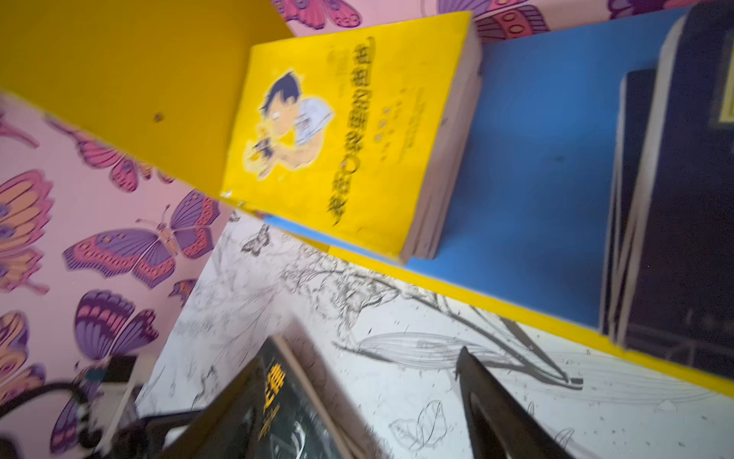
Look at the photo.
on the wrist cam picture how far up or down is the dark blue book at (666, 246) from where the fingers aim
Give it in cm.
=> up by 3
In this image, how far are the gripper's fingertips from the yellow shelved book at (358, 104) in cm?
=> 16
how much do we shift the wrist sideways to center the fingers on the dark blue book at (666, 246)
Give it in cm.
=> right by 13
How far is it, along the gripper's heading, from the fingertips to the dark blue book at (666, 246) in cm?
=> 3
